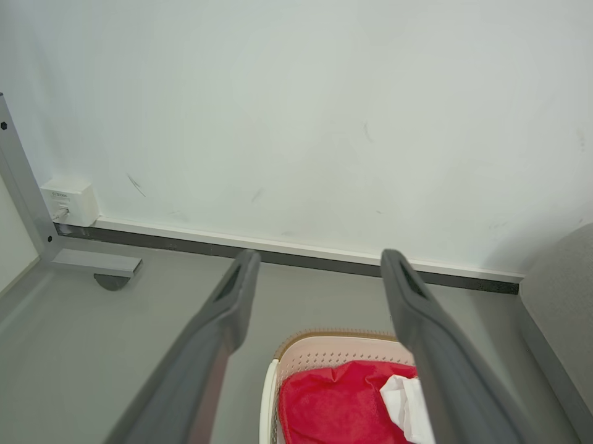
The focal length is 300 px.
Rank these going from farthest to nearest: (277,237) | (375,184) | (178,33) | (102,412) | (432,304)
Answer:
(277,237) > (375,184) > (178,33) > (102,412) > (432,304)

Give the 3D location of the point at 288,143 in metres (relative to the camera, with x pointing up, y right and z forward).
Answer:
(0.156, -0.014, 0.609)

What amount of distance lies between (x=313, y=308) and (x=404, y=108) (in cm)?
45.7

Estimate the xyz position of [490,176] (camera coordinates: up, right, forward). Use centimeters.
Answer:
(9.8, 41.2, 61.6)

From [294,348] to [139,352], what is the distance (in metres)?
0.307

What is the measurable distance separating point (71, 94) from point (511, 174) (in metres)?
0.888

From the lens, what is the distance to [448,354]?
0.061 meters

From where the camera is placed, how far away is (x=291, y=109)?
0.573 metres

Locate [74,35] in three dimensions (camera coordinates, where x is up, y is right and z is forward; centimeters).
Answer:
(32.0, -37.9, 52.7)

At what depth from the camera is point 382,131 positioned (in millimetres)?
582

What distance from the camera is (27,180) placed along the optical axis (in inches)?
20.68

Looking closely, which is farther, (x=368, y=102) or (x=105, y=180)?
(x=105, y=180)

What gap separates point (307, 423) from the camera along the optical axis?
407 millimetres

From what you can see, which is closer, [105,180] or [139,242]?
[105,180]

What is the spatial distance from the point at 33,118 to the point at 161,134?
0.848 feet

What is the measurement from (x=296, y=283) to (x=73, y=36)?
64.1 cm

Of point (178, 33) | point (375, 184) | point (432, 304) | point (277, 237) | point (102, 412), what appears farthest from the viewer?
point (277, 237)

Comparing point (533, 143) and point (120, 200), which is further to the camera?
point (120, 200)

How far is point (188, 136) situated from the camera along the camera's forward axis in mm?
615

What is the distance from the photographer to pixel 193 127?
23.80 inches

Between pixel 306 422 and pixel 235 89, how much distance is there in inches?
22.02

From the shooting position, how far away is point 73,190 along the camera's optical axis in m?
0.655

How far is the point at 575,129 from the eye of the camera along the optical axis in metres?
0.548
